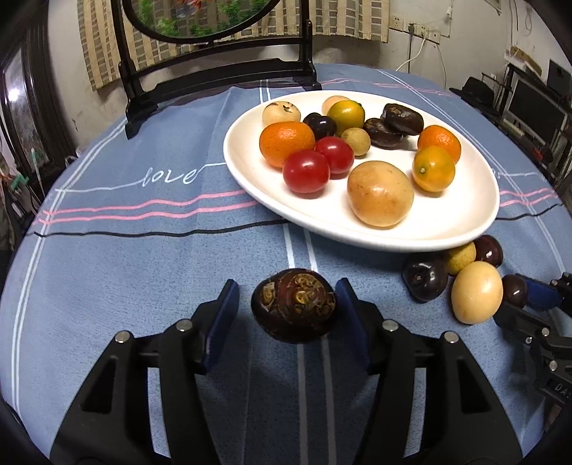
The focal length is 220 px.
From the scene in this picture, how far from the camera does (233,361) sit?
96mm

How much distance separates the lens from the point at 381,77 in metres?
0.39

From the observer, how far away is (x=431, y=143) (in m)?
0.15

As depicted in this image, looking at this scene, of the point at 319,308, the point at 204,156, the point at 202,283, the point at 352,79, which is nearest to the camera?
the point at 319,308

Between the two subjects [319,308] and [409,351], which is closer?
[409,351]

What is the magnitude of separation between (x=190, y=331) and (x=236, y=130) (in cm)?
17.0

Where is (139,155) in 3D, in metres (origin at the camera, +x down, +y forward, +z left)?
(-0.095, 0.234, 0.195)

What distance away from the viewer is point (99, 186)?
0.19 meters

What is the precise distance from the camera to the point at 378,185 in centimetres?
11.7

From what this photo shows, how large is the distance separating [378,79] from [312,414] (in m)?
0.54

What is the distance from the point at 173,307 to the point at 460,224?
201 millimetres

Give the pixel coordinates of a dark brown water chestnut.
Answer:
(293, 309)

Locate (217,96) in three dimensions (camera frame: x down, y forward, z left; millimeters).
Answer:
(-235, 333, 123)

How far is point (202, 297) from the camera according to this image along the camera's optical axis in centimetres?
11.8

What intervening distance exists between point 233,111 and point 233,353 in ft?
0.93

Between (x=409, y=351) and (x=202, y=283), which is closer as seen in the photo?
(x=409, y=351)

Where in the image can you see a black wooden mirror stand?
(215,72)

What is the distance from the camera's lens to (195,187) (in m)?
0.18

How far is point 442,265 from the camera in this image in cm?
10.4
